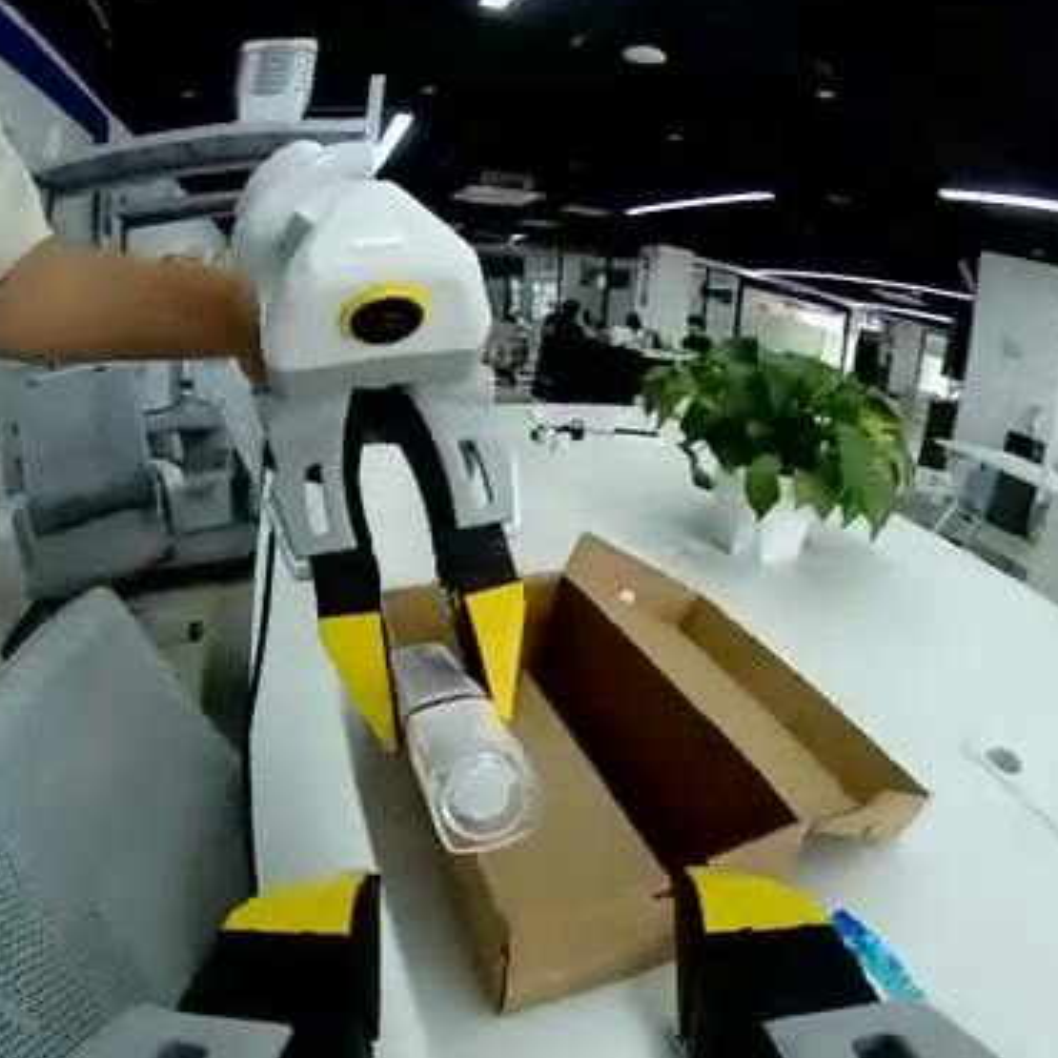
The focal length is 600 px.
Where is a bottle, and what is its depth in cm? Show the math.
Location: (476, 779)
Edges: (413, 761), (507, 726)
Apparent size = √((507 - 413)² + (761 - 726)²) = 100 px
Actual size ≈ 2.6 cm
Distance from the camera = focal length · actual size / apparent size = 600 · 2.6 / 100 = 15.6 cm
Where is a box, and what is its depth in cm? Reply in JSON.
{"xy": [679, 744], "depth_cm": 34.8}
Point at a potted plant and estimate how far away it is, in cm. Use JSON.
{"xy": [793, 438], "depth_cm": 65.5}
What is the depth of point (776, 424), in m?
0.65
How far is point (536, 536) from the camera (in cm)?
80.7
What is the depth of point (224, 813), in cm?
34.3
